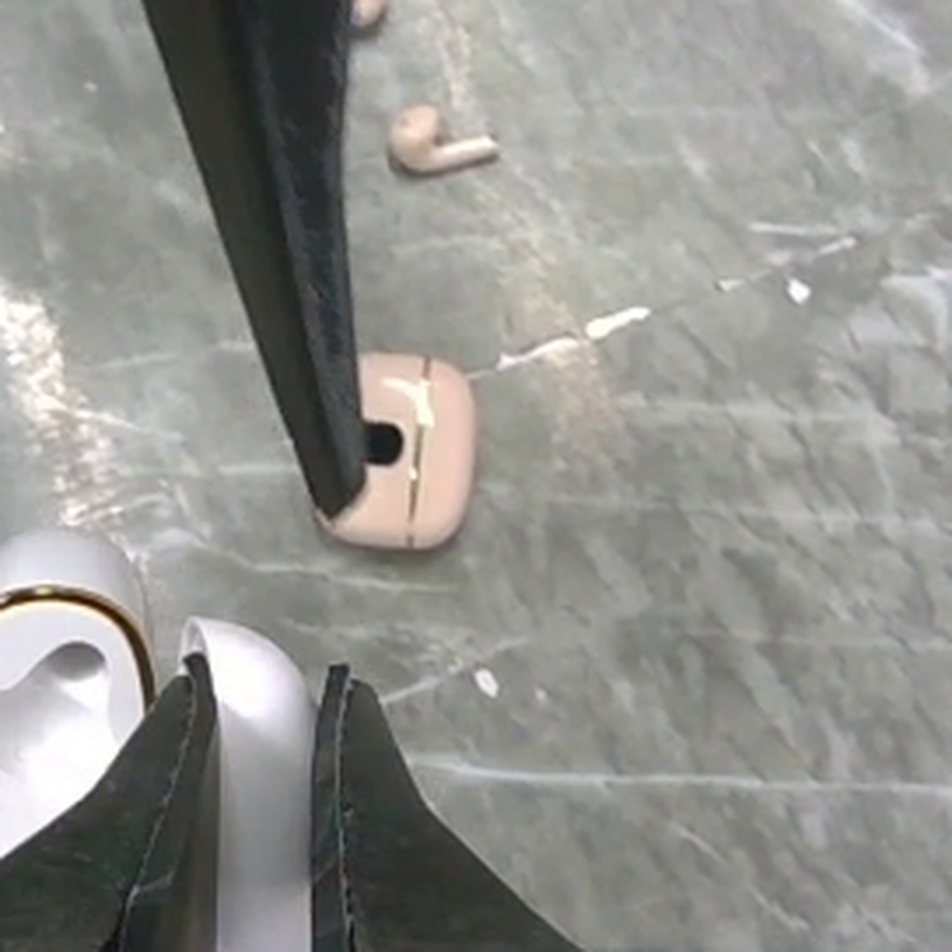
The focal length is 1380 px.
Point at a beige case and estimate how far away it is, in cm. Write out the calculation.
Position in the image: (414, 498)
Edge pixels: (391, 548), (430, 363)
Size in the image = sqrt((430 - 391)^2 + (548 - 363)^2) = 189 px
Physical size ≈ 5.2 cm
Depth = focal length * physical size / size in the image = 1380 * 5.2 / 189 = 38.0 cm
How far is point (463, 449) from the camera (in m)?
0.38
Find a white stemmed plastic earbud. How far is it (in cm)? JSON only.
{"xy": [414, 138], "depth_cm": 39.6}
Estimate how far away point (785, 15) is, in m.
0.40
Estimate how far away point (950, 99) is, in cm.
39.3
